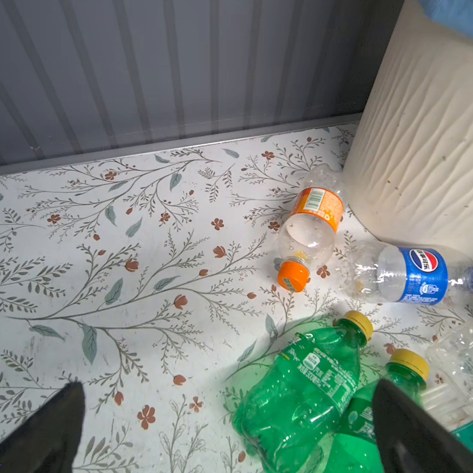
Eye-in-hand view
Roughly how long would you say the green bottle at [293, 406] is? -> 15.6 cm.
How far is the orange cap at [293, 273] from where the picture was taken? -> 29.8 cm.
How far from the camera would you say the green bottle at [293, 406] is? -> 23.5 cm.
